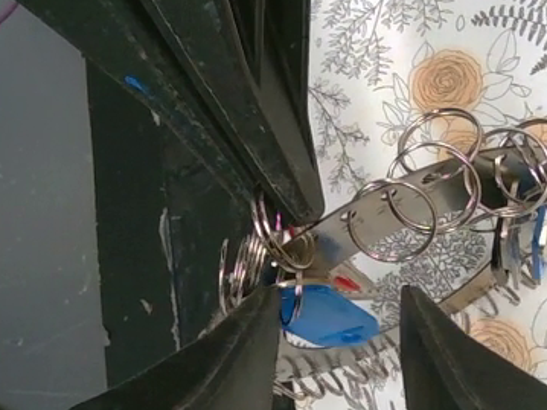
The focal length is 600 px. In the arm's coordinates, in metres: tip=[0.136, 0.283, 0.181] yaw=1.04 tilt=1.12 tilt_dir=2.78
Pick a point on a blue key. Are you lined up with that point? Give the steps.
Blue key: at (331, 320)
Spot straight below the gripper: (349, 304)
Offset right in the picture ~ -0.007 m
Offset up in the picture ~ -0.003 m
Picture right, in the arm's axes = (cos(yaw), sin(yaw)) = (cos(1.04), sin(1.04)) = (0.506, 0.862)
Picture up, in the arm's axes = (-sin(yaw), cos(yaw)) = (-0.862, 0.506)
Move = offset right * picture right + offset up * picture up = -0.007 * (0.506, 0.862) + (-0.003) * (-0.862, 0.506) = (-0.001, -0.008) m
New position = tip + move = (0.136, 0.283) + (-0.001, -0.008) = (0.135, 0.275) m
Length of the move = sqrt((-0.001)**2 + (-0.008)**2) = 0.008 m
Lined up (within 0.02 m)? 0.008 < 0.02, so yes
